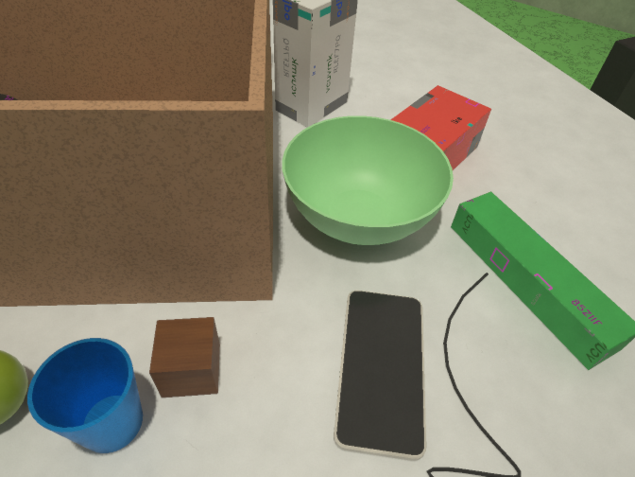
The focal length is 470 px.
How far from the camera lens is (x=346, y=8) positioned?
1.947 feet

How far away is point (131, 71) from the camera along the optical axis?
0.585 m

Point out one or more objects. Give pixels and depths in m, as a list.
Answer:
- cup (88, 395): 0.379 m
- phone (382, 378): 0.413 m
- bowl (366, 178): 0.585 m
- box (544, 280): 0.453 m

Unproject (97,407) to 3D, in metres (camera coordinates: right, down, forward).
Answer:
(-0.183, 0.140, 0.388)

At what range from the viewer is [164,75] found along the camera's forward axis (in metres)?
0.591

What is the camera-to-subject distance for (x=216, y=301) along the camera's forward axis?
1.530 ft

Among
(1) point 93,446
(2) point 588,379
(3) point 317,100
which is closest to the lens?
(1) point 93,446

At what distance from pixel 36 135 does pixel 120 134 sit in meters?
0.055

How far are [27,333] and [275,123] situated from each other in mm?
405

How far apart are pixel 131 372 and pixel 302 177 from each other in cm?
29.6

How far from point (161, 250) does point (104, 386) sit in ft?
0.394

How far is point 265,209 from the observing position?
1.229 feet

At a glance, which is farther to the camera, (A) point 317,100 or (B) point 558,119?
(B) point 558,119

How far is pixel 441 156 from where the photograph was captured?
52.2 centimetres

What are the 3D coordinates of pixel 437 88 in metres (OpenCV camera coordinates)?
(0.162, -0.202, 0.634)

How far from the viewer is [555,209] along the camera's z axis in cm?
57.8

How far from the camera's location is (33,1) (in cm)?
51.6

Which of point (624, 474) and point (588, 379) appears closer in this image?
point (624, 474)
